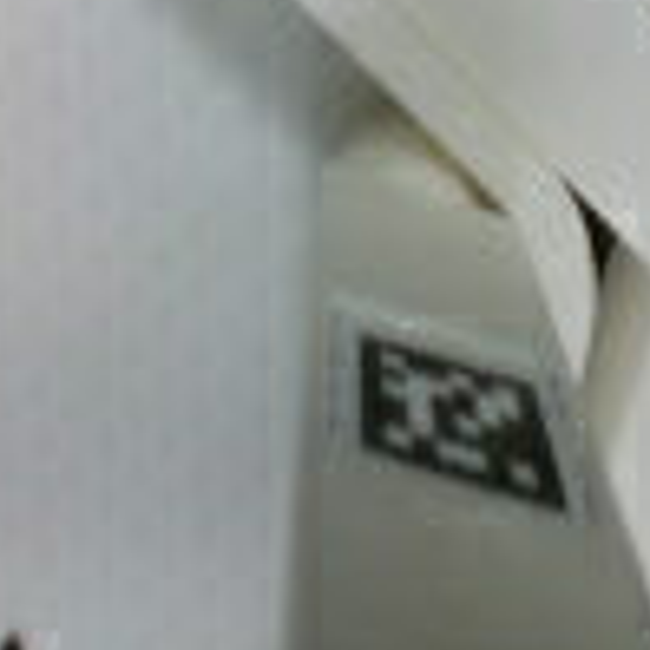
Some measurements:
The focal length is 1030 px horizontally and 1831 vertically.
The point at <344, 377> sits 4.1 inches from the camera.
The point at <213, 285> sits 7.2 inches from the camera.
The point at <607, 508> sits 3.8 inches from the camera.
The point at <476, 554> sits 3.4 inches from the camera.
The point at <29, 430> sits 7.4 inches from the camera.
